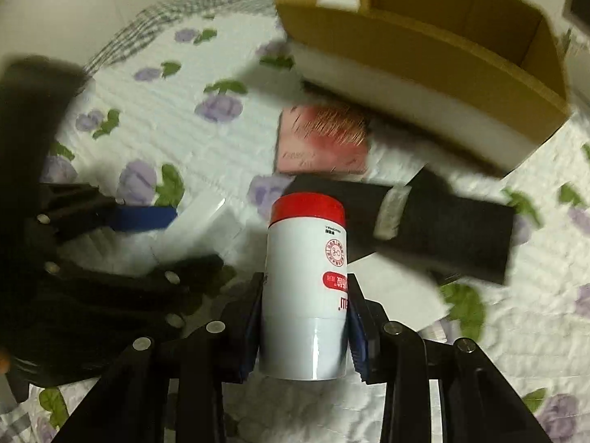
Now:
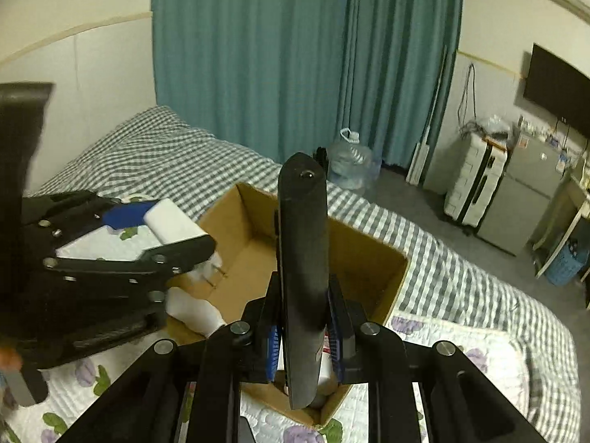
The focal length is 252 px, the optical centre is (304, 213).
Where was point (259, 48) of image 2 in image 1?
out of view
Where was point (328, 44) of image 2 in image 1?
out of view
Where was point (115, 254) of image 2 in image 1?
[187, 54]
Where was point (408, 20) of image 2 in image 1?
out of view
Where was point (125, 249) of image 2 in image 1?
[201, 48]
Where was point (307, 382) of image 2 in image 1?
moved
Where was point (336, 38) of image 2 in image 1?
out of view
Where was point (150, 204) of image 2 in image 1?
moved
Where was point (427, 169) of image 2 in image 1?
hidden
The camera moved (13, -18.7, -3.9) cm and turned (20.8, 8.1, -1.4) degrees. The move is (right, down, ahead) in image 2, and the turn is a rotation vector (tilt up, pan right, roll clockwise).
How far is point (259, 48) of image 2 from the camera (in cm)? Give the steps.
In image 1: out of view, so can't triangulate
Depth by eye ~ 118.3 cm
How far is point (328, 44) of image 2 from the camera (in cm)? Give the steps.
In image 1: out of view, so can't triangulate
Depth by eye ~ 161.8 cm
